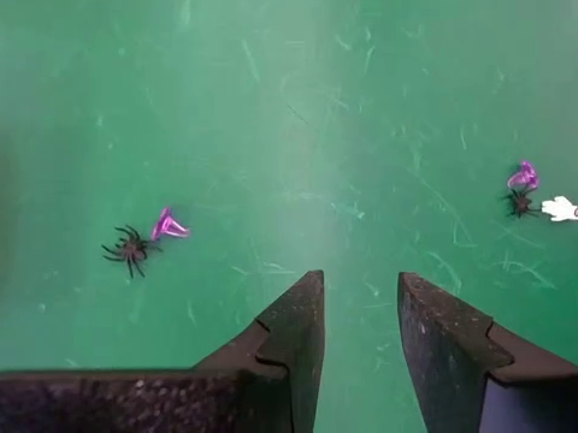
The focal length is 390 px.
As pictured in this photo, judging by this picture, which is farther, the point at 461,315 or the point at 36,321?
the point at 36,321

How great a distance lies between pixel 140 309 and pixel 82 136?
11.9 centimetres

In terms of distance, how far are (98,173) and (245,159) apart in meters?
0.10

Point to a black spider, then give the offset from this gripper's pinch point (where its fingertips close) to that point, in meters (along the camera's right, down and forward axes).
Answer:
(127, 250), offset (-0.125, 0.002, 0.155)

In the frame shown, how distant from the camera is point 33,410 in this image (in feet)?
0.12

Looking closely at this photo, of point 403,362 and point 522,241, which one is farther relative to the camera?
point 522,241

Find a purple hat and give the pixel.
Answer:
(167, 225)

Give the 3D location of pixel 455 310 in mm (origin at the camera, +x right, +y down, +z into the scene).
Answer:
(34, 19, 76)

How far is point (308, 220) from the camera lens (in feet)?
0.93

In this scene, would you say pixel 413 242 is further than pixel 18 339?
Yes

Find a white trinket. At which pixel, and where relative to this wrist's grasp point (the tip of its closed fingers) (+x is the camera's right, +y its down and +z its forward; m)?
(562, 209), offset (0.210, -0.026, 0.199)

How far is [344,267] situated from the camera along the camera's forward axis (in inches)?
11.16

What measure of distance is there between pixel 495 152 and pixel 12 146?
13.76 inches

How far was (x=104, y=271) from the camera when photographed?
10.28 inches

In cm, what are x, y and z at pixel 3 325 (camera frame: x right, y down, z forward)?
(-17.1, 6.6, 25.0)

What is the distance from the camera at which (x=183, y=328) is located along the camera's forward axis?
264mm

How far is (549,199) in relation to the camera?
0.31m

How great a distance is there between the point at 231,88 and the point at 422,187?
161mm

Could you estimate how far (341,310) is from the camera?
0.28 m

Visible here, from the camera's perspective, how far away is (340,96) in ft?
0.97
